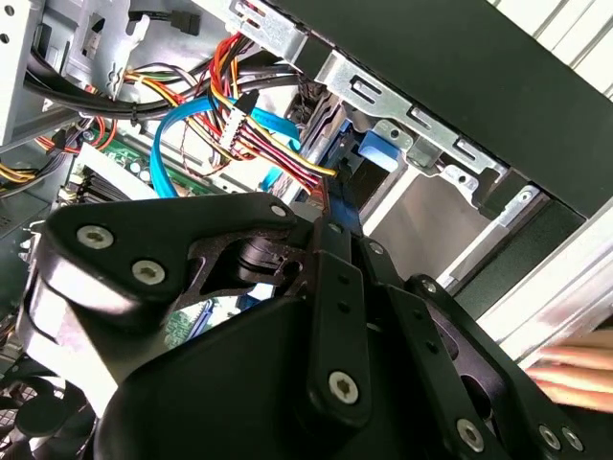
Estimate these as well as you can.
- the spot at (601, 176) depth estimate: 14.4 centimeters.
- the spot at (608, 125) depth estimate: 13.5 centimeters.
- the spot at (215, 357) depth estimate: 6.7 centimeters.
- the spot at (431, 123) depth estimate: 14.1 centimeters.
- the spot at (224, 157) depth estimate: 30.4 centimeters.
